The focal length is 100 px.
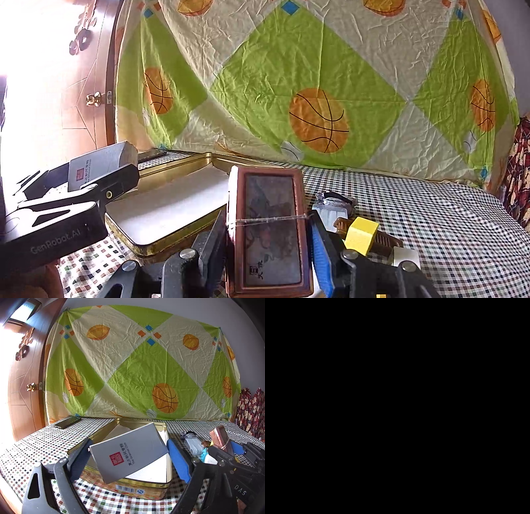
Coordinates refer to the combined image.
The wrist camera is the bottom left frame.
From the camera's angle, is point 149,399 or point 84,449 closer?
point 84,449

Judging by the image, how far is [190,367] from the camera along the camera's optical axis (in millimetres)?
467

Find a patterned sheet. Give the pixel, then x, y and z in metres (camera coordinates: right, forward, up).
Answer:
(132, 364), at (0.016, 0.472, 0.236)

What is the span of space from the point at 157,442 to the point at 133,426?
0.306 metres

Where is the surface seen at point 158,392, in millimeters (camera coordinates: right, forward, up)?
(150, 503, 98)

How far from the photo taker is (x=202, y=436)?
34.5 cm

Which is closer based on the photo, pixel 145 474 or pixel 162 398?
pixel 145 474

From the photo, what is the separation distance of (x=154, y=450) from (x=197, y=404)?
567mm

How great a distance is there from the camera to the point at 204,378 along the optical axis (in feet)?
1.557

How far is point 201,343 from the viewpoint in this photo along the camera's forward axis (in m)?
0.425

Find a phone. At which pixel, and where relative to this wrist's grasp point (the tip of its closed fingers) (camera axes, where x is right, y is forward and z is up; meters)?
(68, 422), offset (-0.309, 0.311, -0.019)

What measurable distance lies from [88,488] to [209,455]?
0.885 ft

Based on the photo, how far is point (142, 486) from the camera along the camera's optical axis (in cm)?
11.4

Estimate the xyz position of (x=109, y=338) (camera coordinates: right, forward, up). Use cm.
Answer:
(-11.0, 43.9, 39.7)

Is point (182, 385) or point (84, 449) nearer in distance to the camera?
point (84, 449)

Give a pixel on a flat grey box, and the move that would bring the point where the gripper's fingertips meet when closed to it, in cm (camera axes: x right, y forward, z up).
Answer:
[129, 452], offset (0.0, -3.8, -0.5)

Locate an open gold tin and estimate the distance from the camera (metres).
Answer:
(142, 486), 0.114 metres

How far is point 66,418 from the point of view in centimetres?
51.8

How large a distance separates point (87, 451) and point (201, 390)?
64.4cm

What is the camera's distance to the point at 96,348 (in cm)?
45.0

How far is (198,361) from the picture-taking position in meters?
0.455
